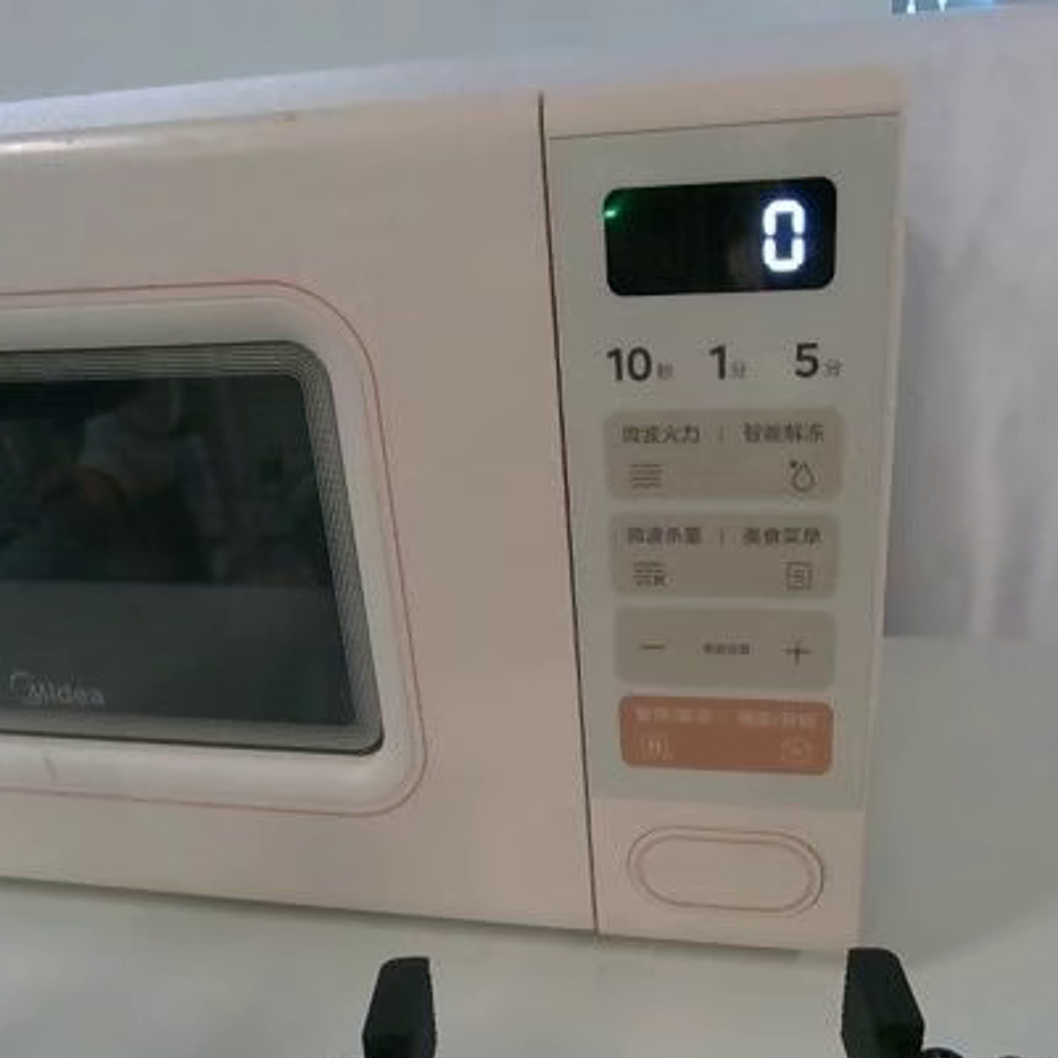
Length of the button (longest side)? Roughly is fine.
Around 6 cm
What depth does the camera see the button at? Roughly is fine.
Around 31 cm
